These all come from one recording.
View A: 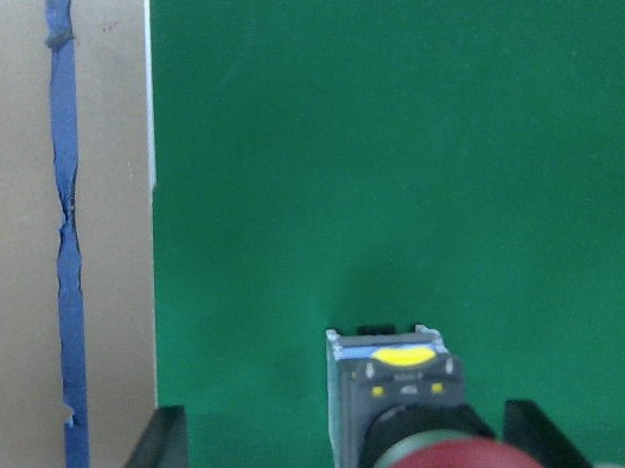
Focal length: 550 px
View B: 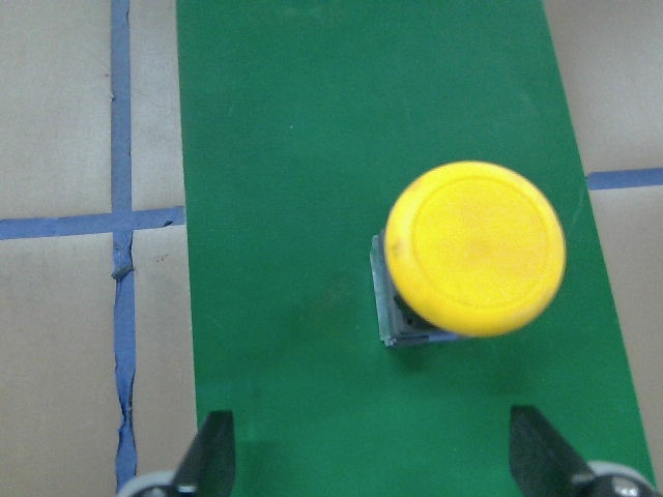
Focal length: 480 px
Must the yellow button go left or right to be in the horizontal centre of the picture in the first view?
left
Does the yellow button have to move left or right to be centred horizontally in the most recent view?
left
